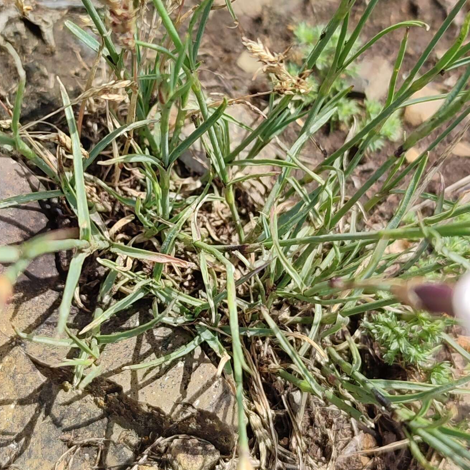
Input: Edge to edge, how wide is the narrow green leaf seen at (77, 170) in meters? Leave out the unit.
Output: 0.003
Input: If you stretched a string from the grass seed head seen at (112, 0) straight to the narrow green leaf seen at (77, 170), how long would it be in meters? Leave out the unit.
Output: 0.058
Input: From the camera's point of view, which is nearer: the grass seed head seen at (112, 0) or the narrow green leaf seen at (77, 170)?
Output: grass seed head
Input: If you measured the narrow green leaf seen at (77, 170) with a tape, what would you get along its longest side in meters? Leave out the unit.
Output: 0.047
